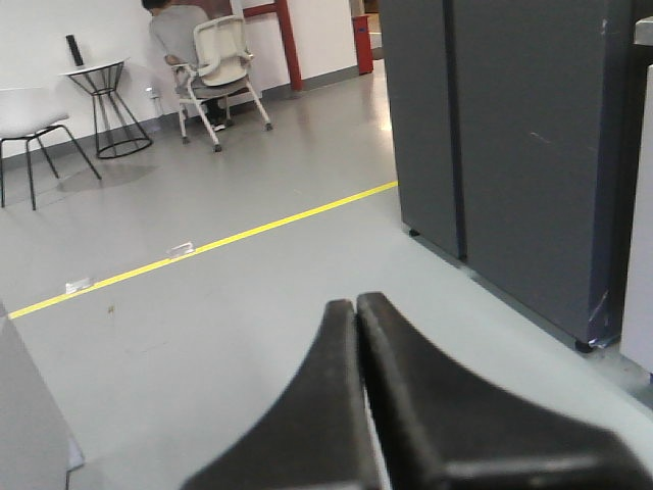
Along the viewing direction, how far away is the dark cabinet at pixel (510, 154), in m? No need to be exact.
1.28

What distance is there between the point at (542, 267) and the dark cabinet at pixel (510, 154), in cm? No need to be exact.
31

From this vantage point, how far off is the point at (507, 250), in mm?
1425

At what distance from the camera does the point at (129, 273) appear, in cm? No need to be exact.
215

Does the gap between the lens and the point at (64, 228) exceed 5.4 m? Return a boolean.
false

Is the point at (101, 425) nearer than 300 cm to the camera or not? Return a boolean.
true

